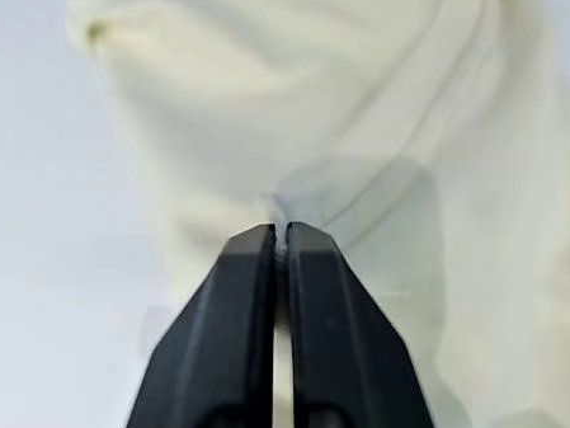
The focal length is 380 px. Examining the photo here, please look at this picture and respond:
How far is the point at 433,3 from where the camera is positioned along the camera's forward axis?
0.471 feet

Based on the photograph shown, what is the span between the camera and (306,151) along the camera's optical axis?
0.412ft

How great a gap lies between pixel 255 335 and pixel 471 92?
0.12 metres

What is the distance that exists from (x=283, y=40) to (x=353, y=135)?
4.9 centimetres

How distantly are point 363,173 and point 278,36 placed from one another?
0.214 ft

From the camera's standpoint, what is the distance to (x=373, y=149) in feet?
0.41

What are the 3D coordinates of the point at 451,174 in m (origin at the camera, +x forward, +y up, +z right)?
(0.119, 0.013, 0.053)

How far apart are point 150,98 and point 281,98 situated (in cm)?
5.1

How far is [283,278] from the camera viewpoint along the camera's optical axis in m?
0.08

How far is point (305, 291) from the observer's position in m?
0.07

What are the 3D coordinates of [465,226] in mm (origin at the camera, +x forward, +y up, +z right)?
(112, -4, 54)

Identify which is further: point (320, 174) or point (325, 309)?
point (320, 174)

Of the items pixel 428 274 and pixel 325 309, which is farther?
pixel 428 274

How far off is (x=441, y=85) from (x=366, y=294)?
9.4 centimetres

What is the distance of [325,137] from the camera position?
0.13 meters

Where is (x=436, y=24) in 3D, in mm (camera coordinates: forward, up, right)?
(140, 69, 55)

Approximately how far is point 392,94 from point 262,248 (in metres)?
0.08

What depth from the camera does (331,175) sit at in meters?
0.12

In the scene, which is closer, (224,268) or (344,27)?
(224,268)

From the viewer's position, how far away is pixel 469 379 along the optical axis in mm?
99

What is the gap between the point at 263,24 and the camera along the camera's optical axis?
0.491 feet
